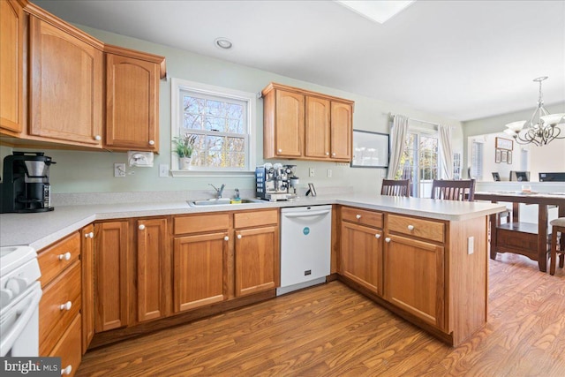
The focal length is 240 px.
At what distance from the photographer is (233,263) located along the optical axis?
6.57 ft

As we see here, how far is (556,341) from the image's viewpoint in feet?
5.26

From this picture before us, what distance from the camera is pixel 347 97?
358 centimetres

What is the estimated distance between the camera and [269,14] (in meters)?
1.91

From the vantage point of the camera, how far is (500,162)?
21.5ft

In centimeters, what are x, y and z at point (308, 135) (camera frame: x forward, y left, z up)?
(279, -31, 62)

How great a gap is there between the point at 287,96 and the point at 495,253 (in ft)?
11.5

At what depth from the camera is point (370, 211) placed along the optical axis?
212 cm

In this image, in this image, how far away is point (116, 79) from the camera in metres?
1.82

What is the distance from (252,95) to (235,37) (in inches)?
25.4

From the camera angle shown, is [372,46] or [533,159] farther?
[533,159]

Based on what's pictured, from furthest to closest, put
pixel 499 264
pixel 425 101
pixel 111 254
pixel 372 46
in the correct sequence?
pixel 425 101 > pixel 499 264 > pixel 372 46 > pixel 111 254

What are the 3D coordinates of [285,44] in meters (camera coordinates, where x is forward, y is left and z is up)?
(2.32, -0.03, 1.41)

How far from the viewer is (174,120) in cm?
234

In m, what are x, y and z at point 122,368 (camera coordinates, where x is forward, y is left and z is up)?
(1.42, 0.96, -1.08)

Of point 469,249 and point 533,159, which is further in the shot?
point 533,159

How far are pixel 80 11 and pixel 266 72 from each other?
170 centimetres

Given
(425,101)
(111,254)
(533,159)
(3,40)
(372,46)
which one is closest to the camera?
(3,40)

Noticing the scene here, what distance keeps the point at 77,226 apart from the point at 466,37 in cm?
339

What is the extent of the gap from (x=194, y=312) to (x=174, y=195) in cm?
108

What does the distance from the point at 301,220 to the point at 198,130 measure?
4.68ft

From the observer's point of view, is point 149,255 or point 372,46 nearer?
point 149,255

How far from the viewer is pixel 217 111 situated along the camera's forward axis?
2.63 meters
